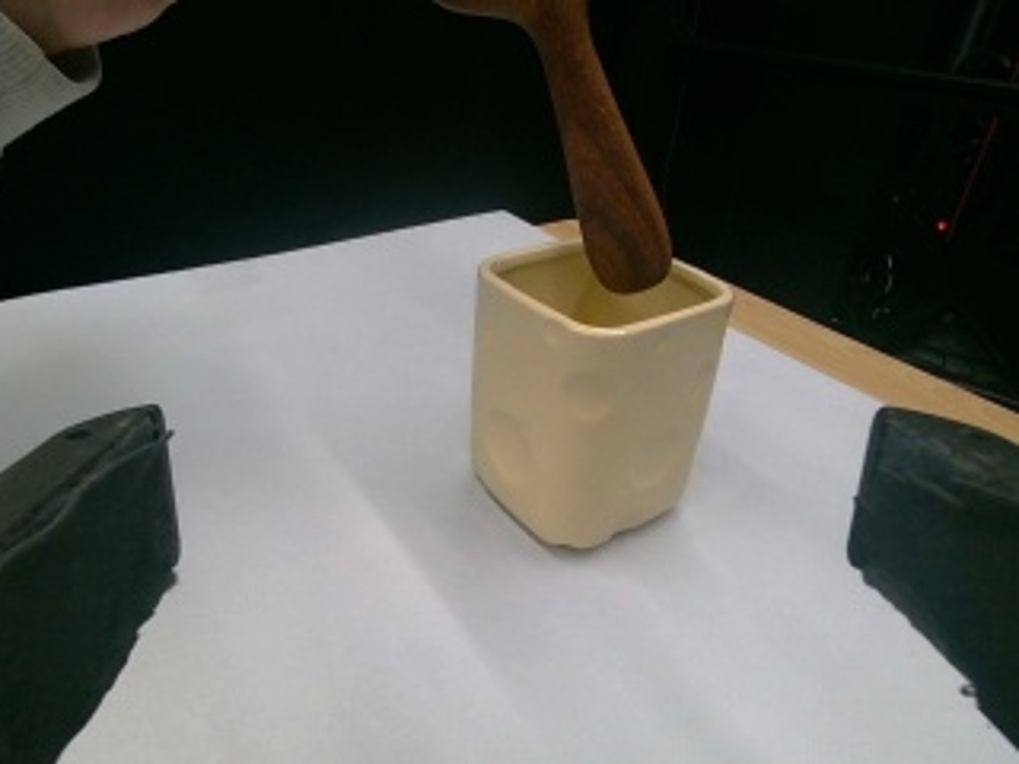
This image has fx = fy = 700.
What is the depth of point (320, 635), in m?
0.26
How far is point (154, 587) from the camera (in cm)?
8.2
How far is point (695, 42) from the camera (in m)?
1.29
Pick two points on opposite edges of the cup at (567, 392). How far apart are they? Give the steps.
Real span ≈ 9.6 cm
Endpoints: (473, 372), (700, 421)
Apparent span = sqrt((700 - 473)^2 + (421 - 372)^2) = 232 px
